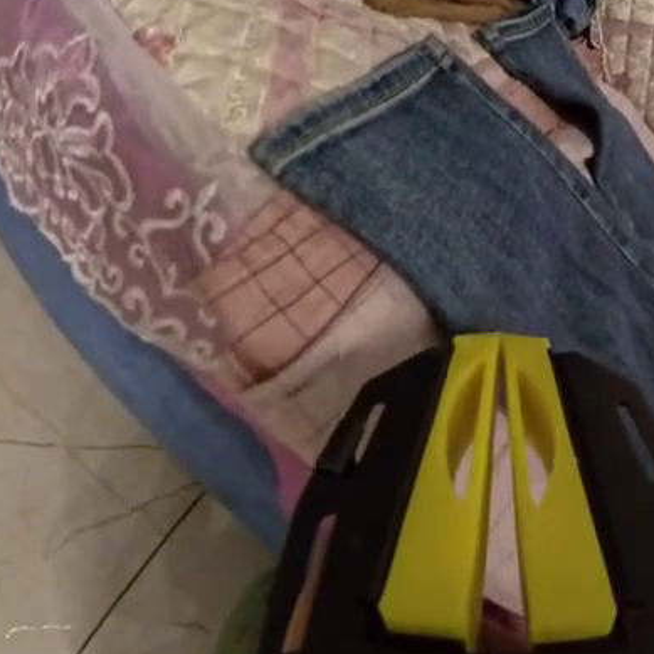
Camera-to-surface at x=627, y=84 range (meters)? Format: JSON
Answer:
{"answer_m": 0.611}
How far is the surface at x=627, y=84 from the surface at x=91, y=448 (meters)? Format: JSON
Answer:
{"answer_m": 1.013}
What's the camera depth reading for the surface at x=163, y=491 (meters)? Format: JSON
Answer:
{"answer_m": 0.691}
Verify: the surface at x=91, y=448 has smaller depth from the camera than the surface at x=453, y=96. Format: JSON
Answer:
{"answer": false}
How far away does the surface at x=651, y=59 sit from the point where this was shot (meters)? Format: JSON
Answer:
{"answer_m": 0.561}
